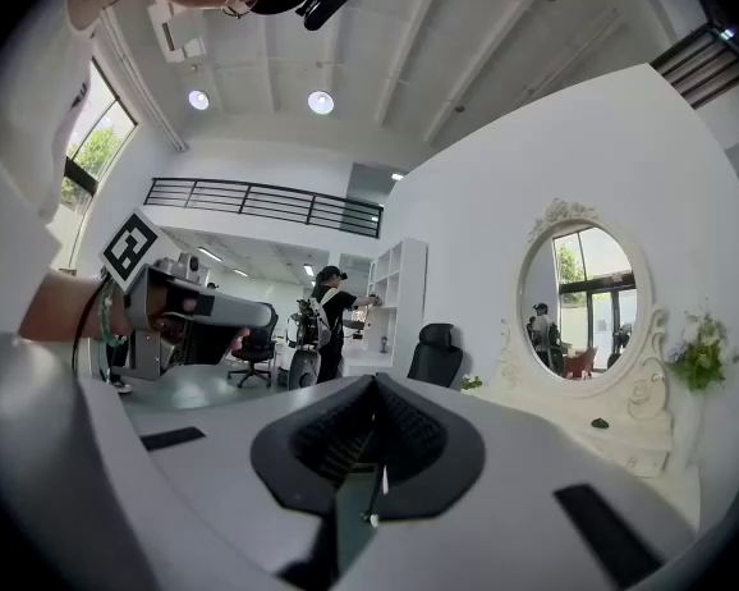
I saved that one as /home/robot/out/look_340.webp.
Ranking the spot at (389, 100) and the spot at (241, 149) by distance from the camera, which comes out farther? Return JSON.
{"estimate": "spot at (241, 149)"}
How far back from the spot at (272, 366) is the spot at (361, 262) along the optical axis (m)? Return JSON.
{"estimate_m": 1.57}
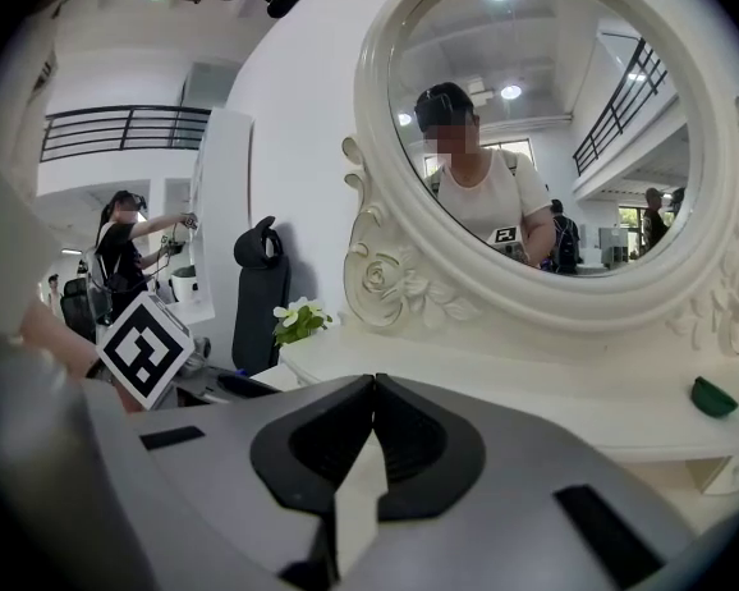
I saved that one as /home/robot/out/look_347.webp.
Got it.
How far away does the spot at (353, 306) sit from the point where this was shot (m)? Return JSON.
{"estimate_m": 0.33}
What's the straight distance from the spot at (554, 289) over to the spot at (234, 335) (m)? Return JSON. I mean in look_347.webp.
{"estimate_m": 1.04}
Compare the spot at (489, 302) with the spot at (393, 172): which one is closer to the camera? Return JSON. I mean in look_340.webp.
{"estimate": "spot at (489, 302)"}
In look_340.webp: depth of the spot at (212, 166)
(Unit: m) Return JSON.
{"estimate_m": 3.75}
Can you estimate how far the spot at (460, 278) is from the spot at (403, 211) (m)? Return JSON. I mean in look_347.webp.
{"estimate_m": 0.11}
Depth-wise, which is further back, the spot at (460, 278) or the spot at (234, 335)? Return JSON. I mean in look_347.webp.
{"estimate": "spot at (234, 335)"}
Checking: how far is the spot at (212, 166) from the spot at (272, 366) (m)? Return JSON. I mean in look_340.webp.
{"estimate_m": 5.37}
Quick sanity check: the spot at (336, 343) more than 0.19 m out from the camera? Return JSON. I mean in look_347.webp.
{"estimate": true}
